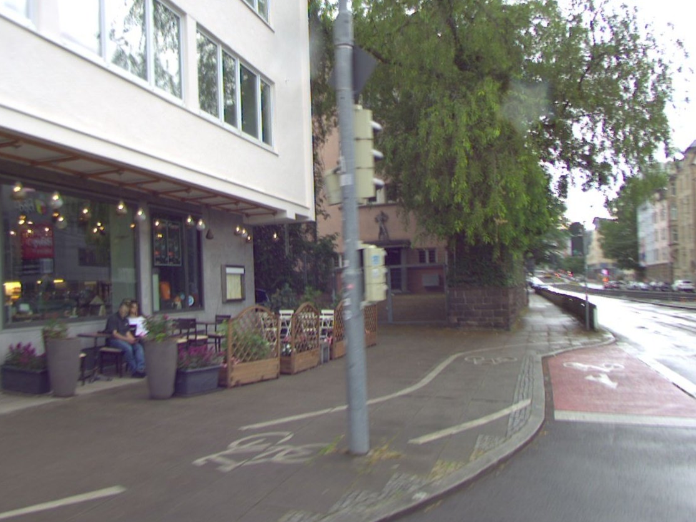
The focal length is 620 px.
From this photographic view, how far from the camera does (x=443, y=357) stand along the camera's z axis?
13089 millimetres

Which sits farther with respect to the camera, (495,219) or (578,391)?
(495,219)

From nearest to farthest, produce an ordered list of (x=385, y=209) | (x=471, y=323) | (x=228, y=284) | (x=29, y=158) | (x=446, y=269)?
(x=29, y=158), (x=228, y=284), (x=471, y=323), (x=446, y=269), (x=385, y=209)

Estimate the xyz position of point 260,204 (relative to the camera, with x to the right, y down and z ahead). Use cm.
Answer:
(-213, -132, 1491)

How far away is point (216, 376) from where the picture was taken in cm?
883

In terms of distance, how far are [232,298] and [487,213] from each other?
7.65m

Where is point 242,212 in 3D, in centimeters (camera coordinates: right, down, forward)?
(-285, -124, 1643)

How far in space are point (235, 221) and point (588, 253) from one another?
1091 centimetres

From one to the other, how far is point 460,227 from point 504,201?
183 cm

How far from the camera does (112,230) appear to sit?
38.9ft

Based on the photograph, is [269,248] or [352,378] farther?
[269,248]

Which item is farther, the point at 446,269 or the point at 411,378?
the point at 446,269

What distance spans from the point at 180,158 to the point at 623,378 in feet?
27.0

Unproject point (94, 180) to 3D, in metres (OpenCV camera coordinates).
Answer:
(-4.46, -1.37, 10.50)

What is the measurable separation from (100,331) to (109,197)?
2.45m

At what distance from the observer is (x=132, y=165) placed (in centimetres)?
971

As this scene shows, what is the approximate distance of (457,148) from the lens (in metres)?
17.3

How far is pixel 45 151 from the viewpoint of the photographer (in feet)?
27.5

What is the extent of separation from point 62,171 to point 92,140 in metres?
1.52

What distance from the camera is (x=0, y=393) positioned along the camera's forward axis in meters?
7.98

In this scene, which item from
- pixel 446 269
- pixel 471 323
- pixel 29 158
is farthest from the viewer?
pixel 446 269

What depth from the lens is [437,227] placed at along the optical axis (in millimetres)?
19957

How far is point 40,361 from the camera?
810cm
